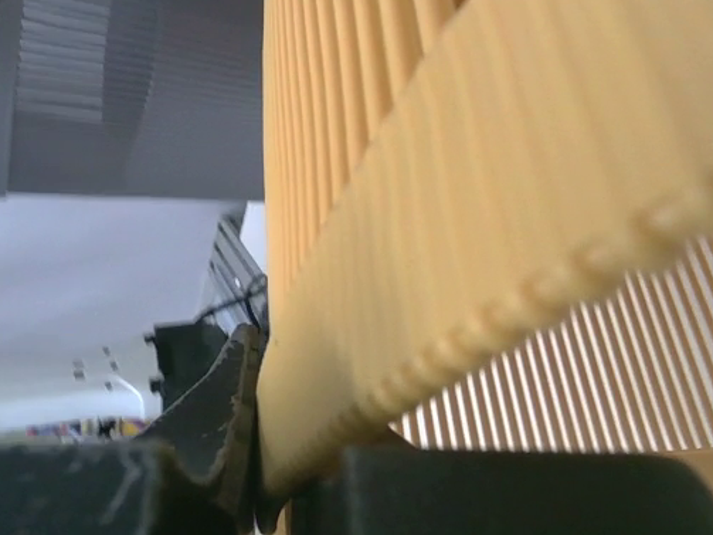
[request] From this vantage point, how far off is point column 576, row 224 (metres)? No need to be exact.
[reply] 0.04 metres, roughly.
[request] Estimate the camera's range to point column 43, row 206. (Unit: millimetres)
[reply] Somewhere near 727 millimetres.
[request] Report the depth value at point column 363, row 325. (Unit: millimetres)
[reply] Depth: 65 millimetres.
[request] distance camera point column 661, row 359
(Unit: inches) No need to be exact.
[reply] The camera is 9 inches from point column 661, row 359.
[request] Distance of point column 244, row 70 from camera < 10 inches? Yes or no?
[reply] No.
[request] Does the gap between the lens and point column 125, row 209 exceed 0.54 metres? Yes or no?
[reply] Yes.
